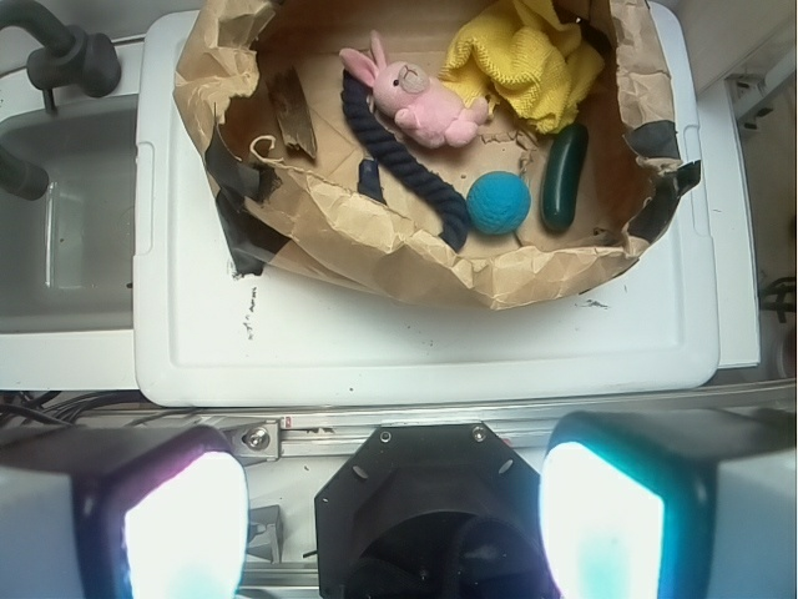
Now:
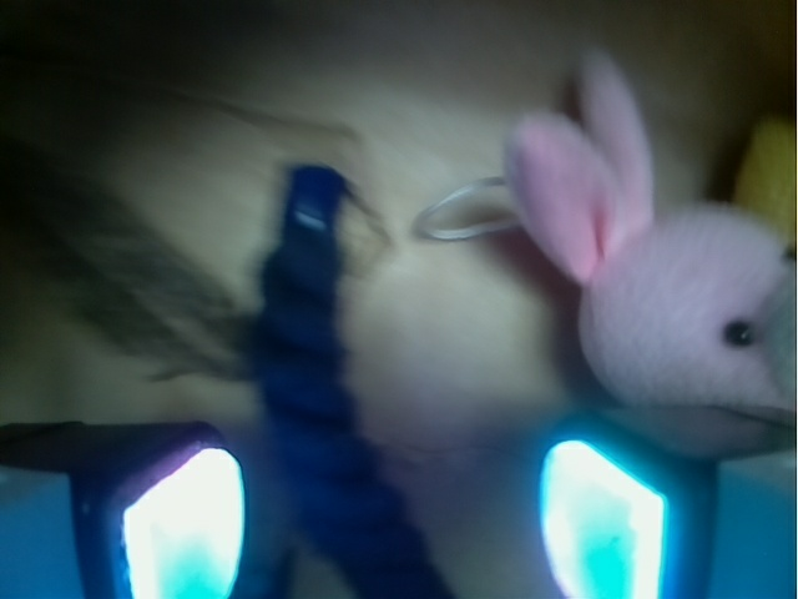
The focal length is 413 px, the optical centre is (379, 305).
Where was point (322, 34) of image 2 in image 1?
[354, 24]
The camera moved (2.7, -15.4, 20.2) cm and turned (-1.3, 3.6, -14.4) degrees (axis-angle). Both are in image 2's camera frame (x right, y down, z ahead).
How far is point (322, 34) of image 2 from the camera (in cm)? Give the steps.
Match in image 1: (354, 24)
Lens distortion: too large to triangulate
Depth ≈ 7.9 cm
